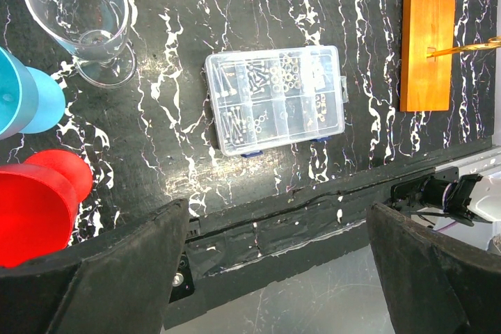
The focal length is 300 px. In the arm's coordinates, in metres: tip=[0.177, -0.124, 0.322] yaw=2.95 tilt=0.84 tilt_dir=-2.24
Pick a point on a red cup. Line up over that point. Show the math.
Red cup: at (26, 209)
Where the gripper would land: (179, 153)
Error right in the picture ≈ -0.146 m
Error up in the picture ≈ -0.030 m
Picture right, in the arm's axes = (cos(yaw), sin(yaw)) = (cos(2.95), sin(2.95)) = (-0.982, 0.190)
Picture up, in the arm's axes = (-sin(yaw), cos(yaw)) = (-0.190, -0.982)
Move = error right * picture right + error up * picture up = -0.146 * (-0.982, 0.190) + (-0.030) * (-0.190, -0.982) = (0.149, 0.002) m
Target = tip + move = (0.177, -0.124) + (0.149, 0.002) = (0.326, -0.122) m
Length of the move = sqrt(0.149^2 + 0.002^2) = 0.149 m
Lined up before moving (within 0.02 m)? 0.149 >= 0.02, so no
